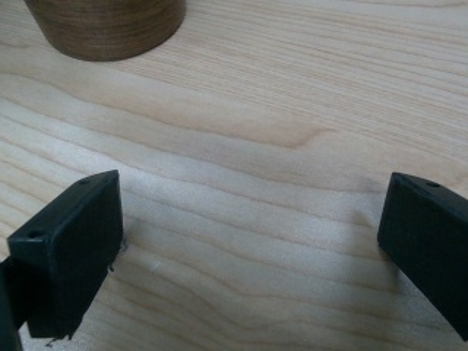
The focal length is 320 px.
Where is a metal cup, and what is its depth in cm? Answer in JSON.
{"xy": [106, 25], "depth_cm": 12.1}
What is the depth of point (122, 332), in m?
0.088
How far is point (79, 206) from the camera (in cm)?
6.7
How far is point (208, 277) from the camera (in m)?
0.094
